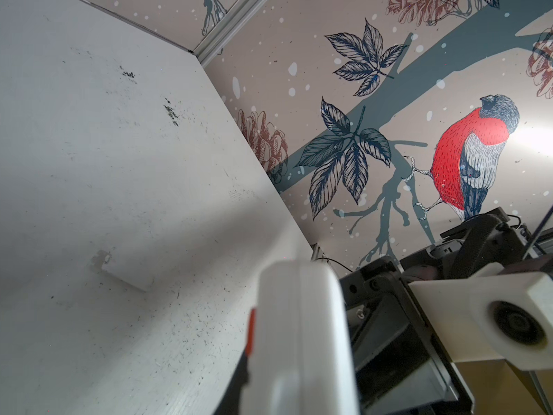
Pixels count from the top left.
What depth would a depth sensor at the camera report for the point at (481,341) (centimeters)? 12.9 centimeters.
From the camera, how far is the point at (407,235) (centimeters)? 74.0 centimeters.
distance camera the point at (157,174)
Report lengths in centimeters. 39.3 centimeters.
How much larger is the depth of the point at (317,238) than that of the point at (21,279) (centimeters)? 63.2 centimeters.
What's the distance from my viewpoint to the point at (103,190) (centimeters)? 30.8 centimeters.
distance from camera to the point at (190,17) (centimeters)? 65.6 centimeters.
Please estimate how far the point at (157,174) lies from the point at (190,17). Report lengths in centimeters. 52.1 centimeters.
